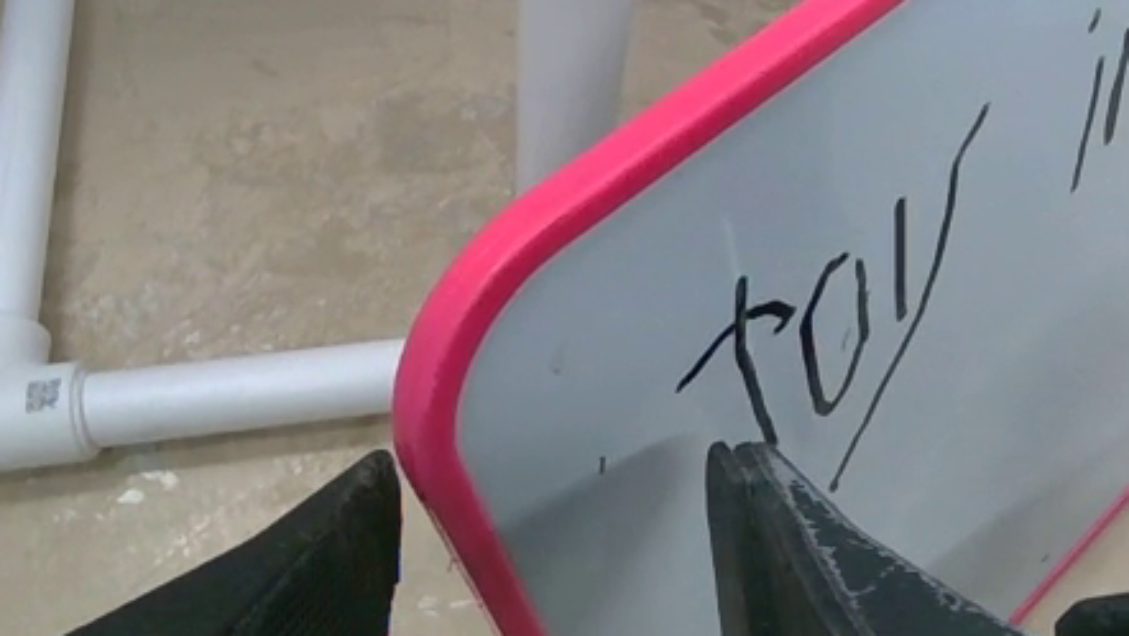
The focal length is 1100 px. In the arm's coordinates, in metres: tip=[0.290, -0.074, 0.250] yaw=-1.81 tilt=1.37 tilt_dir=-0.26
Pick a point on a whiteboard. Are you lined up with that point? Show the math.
Whiteboard: pixel (951, 238)
Going straight down, the gripper lands at: (573, 460)
Gap right in the picture ≈ 0.065 m
Gap up in the picture ≈ 0.047 m
Picture right, in the arm's axes = (cos(yaw), sin(yaw)) = (cos(-1.81), sin(-1.81)) = (-0.237, -0.972)
Picture up, in the arm's axes = (-sin(yaw), cos(yaw)) = (0.972, -0.237)
Move = gap right × picture right + gap up × picture up = 0.065 × (-0.237, -0.972) + 0.047 × (0.972, -0.237) = (0.030, -0.074) m
Goal = tip + move = (0.290, -0.074) + (0.030, -0.074) = (0.320, -0.148) m
Length of the move = √(0.030² + (-0.074)²) = 0.080 m
Lined up (within 0.02 m)? 0.080 ≥ 0.02, so no
